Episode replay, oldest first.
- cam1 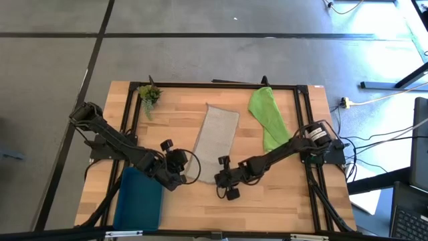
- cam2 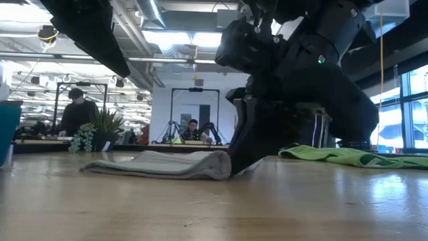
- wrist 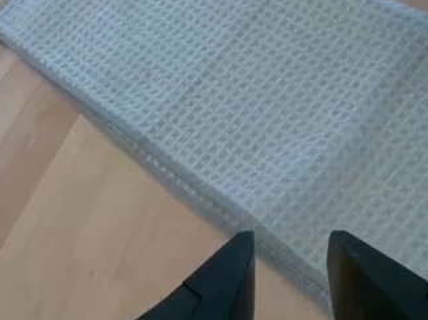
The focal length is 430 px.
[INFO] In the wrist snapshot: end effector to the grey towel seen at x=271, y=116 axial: 164 mm
